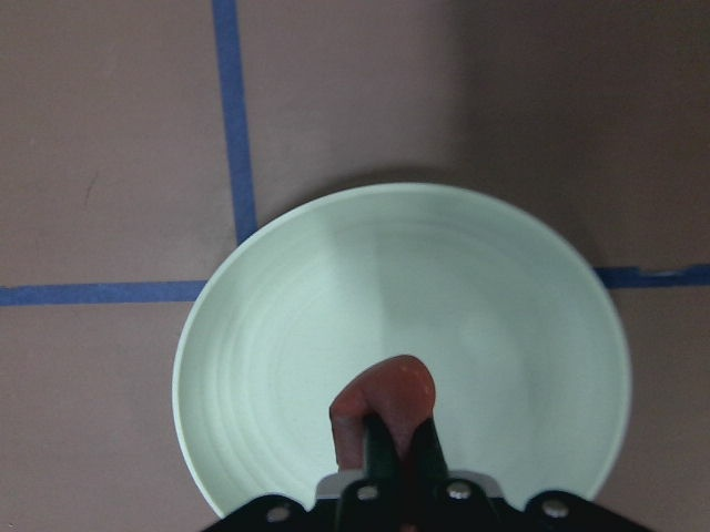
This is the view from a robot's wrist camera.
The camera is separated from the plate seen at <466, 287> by 23.2 centimeters.
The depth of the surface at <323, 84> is 21.7 centimeters.
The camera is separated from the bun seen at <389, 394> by 15.4 centimeters.
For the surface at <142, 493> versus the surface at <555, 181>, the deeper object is the surface at <142, 493>.
